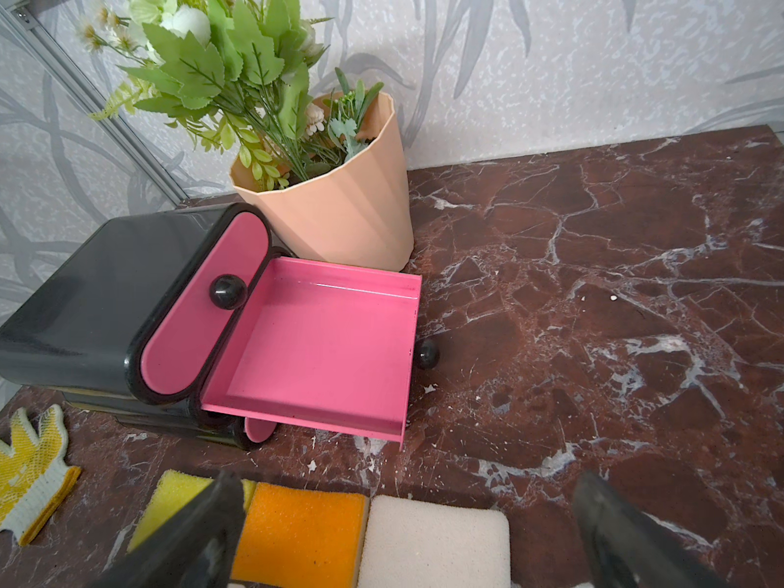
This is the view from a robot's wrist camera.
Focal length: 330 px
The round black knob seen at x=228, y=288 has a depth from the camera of 289 mm.
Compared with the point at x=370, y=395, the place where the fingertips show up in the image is lower.
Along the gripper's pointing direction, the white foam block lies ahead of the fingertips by 86 mm.
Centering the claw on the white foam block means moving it 18 mm right and 184 mm down.
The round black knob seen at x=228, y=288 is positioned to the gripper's left.
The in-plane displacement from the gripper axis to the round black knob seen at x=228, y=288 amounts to 157 mm left and 35 mm down.
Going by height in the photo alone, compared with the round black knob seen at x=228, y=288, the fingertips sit lower.
